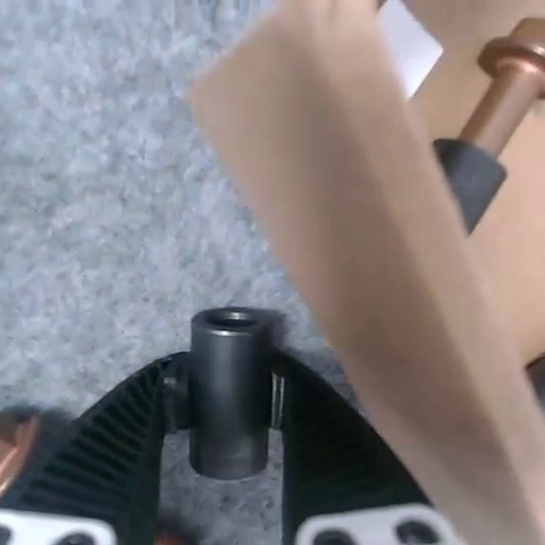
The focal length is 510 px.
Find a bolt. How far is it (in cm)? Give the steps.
Position in the image: (530, 63)
Edges: (485, 47), (533, 102)
Apparent span = sqrt((533 - 485)^2 + (102 - 47)^2) = 73 px
Physical span: about 1.6 cm
Depth = focal length * physical span / apparent span = 510 * 1.6 / 73 = 11.2 cm
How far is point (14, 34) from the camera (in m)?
0.094
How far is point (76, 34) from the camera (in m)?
0.097
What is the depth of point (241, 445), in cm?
10.3
